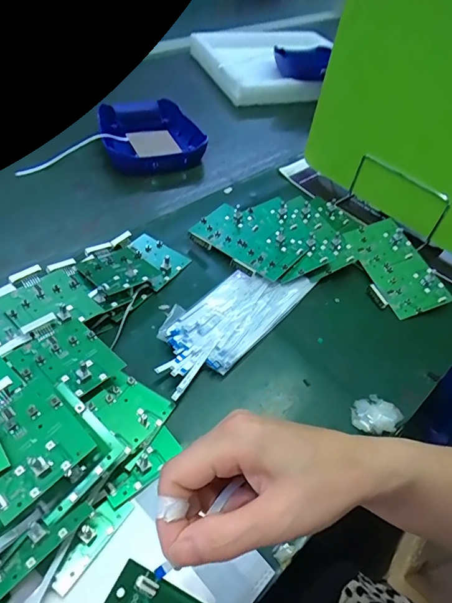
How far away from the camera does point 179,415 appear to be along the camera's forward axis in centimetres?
40.6

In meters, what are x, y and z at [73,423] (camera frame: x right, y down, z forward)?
(-0.119, 0.095, 0.322)

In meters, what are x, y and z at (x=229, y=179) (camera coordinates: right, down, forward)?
(0.006, -0.216, 0.728)

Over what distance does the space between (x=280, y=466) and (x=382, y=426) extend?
230mm

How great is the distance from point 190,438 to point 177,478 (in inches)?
7.58

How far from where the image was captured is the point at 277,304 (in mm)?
508

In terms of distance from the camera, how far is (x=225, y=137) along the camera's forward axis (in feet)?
2.797

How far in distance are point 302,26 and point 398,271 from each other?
1.065 meters

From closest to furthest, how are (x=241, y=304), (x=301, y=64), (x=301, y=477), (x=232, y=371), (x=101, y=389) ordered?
(x=301, y=477)
(x=101, y=389)
(x=232, y=371)
(x=241, y=304)
(x=301, y=64)

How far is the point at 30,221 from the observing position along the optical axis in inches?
23.66

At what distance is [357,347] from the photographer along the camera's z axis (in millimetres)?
488

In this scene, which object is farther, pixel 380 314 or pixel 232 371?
pixel 380 314

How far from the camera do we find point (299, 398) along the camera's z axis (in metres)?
0.430

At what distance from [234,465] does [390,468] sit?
0.085 metres

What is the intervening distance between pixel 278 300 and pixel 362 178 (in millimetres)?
339

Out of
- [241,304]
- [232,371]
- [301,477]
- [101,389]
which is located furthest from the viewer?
[241,304]

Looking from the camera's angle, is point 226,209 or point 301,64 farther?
point 301,64

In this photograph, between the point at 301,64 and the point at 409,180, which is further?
the point at 301,64

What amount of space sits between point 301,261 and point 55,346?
0.323 meters

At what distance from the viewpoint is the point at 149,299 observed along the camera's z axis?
1.635 feet

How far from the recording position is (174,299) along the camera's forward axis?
1.652ft

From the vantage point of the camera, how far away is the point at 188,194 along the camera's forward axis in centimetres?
67.4

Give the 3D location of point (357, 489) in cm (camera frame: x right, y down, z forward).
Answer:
(6.3, 9.1, 19.9)
